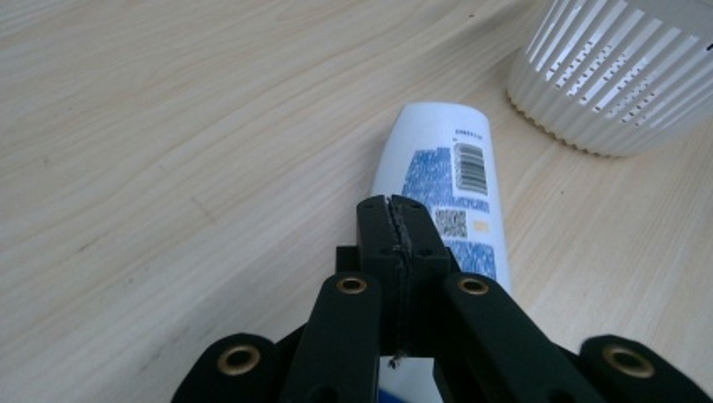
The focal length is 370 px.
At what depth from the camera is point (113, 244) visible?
0.521 feet

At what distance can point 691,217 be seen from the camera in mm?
215

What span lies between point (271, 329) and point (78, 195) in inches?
4.35

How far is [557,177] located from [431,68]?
10.8cm

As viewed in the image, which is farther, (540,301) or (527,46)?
(527,46)

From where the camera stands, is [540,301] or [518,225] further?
[518,225]

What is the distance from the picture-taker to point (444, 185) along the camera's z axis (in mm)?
154

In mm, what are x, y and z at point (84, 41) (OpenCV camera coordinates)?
(-162, -96, 216)

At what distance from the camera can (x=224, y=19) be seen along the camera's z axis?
244 millimetres

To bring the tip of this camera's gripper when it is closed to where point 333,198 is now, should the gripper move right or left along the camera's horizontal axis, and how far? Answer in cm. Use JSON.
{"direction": "left", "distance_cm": 2.1}

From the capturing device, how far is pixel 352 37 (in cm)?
25.3

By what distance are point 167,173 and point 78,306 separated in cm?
6.8

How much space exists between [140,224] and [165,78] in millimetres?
95

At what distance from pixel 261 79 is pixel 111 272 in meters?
0.132

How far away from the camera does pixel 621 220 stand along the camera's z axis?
206mm

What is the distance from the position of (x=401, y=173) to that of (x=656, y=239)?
0.515 ft

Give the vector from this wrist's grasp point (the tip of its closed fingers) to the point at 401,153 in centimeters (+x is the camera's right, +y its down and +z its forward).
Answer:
(1.1, -3.0, 5.8)

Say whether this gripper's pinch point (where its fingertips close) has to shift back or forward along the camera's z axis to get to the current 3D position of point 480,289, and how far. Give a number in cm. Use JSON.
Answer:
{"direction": "back", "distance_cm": 4.2}

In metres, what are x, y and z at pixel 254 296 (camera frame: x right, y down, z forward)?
(-0.044, 0.041, 0.156)

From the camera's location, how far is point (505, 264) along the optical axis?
0.485ft

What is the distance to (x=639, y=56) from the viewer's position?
170 mm

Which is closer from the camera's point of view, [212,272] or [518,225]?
[212,272]

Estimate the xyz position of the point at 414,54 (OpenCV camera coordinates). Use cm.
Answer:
(4.0, -10.3, 25.4)

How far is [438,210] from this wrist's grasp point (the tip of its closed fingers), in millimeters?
42

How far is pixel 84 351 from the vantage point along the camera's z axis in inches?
5.40
